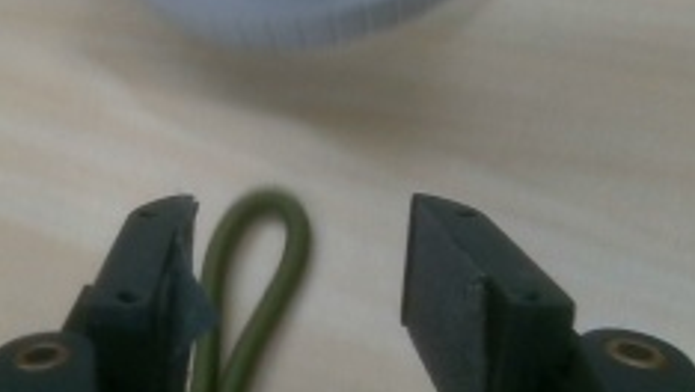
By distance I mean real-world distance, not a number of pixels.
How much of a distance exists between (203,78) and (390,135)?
6.8cm

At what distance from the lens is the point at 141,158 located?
20.8 cm

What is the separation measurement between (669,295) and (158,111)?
0.16m

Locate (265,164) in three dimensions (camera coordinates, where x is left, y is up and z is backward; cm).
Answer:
(2.6, 1.0, -20.3)

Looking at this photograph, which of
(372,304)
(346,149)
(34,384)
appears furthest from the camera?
(346,149)

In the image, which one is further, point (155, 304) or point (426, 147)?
point (426, 147)

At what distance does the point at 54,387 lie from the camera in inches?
2.36

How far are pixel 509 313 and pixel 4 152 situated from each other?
20.0 cm

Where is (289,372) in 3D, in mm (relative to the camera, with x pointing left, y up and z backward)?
(16, -48, -176)

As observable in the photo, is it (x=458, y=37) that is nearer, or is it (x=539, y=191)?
(x=539, y=191)

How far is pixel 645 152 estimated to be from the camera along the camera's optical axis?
0.630 feet

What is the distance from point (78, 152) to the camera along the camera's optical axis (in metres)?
0.21

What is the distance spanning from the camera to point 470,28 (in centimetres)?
21.5

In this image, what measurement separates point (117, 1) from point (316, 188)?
0.375 feet

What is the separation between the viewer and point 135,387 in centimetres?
7.1

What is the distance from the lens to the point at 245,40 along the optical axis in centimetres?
21.7

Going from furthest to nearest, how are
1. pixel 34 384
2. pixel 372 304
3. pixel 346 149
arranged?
pixel 346 149 → pixel 372 304 → pixel 34 384

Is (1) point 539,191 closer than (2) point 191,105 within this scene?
Yes

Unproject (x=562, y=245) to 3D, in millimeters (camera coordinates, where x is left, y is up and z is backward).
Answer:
(-56, -13, -184)

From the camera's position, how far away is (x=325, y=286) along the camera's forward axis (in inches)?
7.28

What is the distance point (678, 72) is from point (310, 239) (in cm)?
11.5

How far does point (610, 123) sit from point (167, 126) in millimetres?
135

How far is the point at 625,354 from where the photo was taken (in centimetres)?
7.6
